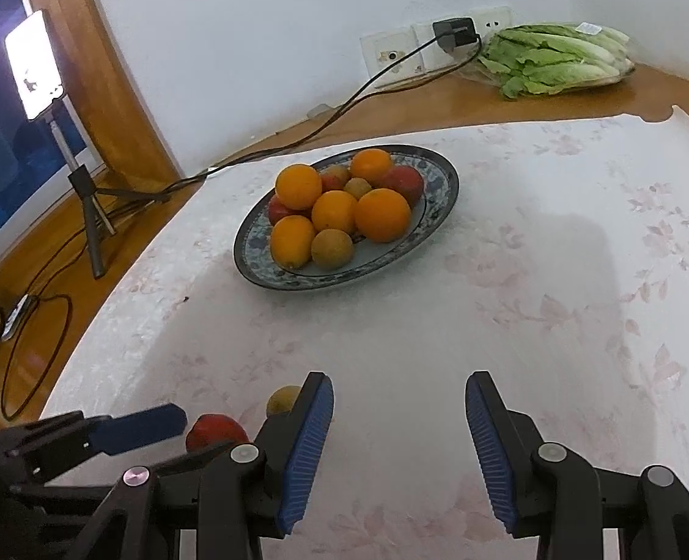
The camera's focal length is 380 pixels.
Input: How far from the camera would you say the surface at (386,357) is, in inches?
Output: 7.5 inches
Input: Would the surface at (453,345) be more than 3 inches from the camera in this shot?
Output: Yes
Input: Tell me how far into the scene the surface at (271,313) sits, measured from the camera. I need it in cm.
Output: 24.5 centimeters
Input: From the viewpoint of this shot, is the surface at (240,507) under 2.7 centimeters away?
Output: No
